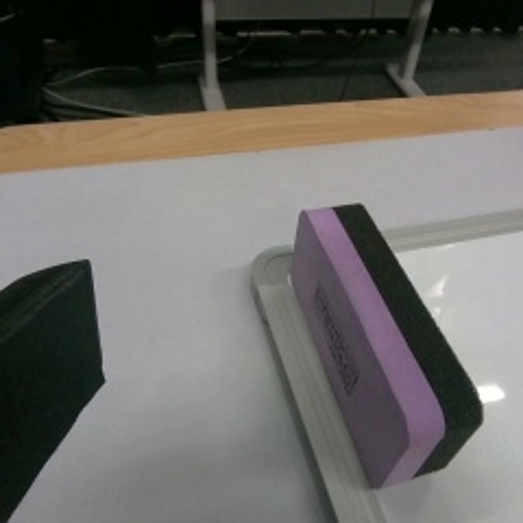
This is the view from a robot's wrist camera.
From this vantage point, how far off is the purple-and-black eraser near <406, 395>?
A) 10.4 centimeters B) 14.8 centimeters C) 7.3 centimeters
B
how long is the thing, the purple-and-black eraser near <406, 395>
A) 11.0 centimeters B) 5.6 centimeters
A
